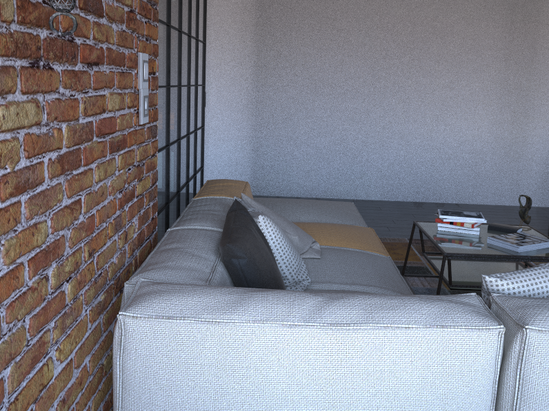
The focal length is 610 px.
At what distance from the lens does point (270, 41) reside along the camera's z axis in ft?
21.2

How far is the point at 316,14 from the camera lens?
21.0 ft

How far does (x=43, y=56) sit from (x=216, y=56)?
531 centimetres

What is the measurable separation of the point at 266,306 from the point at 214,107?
518cm

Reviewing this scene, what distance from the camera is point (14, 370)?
1271mm

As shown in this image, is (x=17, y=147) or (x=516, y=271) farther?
(x=516, y=271)

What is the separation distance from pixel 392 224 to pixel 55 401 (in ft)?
14.5

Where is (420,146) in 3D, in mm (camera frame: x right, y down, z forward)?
(1607, -654, 6669)

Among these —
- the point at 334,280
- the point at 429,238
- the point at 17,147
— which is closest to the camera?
the point at 17,147

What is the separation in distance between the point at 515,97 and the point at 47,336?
618cm

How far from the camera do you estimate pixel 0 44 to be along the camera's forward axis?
114 centimetres

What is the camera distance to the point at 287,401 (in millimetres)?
1587

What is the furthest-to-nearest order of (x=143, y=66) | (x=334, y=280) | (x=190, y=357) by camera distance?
(x=334, y=280)
(x=143, y=66)
(x=190, y=357)

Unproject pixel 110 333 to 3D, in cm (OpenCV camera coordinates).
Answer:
(-53, 41, 199)

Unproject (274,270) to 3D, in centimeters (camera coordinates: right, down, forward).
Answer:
(0, 24, 228)

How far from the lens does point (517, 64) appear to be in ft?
21.2

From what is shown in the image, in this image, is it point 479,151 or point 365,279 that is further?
point 479,151

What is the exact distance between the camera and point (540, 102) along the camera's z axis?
21.5ft

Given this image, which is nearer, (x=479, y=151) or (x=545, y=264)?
(x=545, y=264)

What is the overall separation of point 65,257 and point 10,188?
383mm

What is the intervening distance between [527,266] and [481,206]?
9.06 feet

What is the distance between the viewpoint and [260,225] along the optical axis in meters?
2.42

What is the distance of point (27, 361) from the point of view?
4.39 ft
